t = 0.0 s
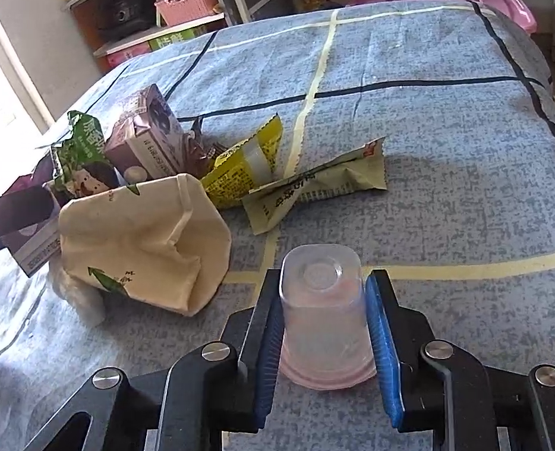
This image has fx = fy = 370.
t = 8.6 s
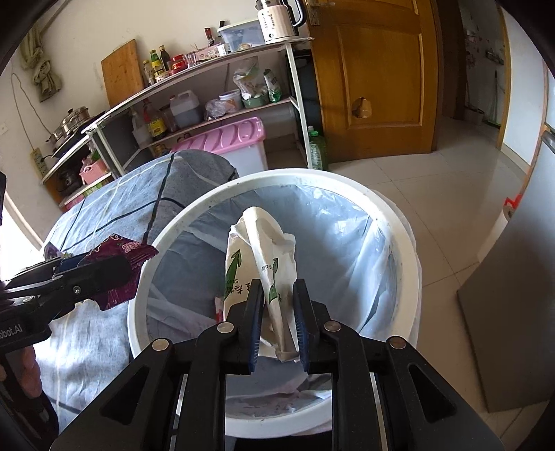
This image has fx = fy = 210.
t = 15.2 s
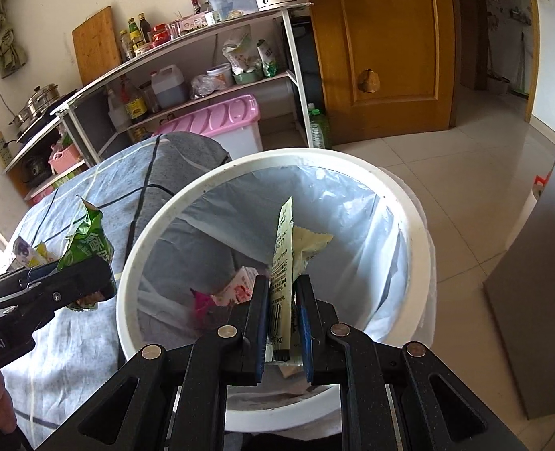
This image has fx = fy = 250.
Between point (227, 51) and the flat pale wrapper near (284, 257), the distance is 110 centimetres.
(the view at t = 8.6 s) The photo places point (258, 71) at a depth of 88 centimetres.
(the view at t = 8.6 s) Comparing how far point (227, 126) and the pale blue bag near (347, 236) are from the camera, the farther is point (227, 126).
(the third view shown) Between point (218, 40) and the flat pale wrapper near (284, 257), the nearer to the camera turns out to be the flat pale wrapper near (284, 257).
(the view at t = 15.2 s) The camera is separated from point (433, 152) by 102 centimetres.
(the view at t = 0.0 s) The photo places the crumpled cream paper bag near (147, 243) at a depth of 17 centimetres.
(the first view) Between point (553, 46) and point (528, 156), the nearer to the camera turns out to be point (528, 156).
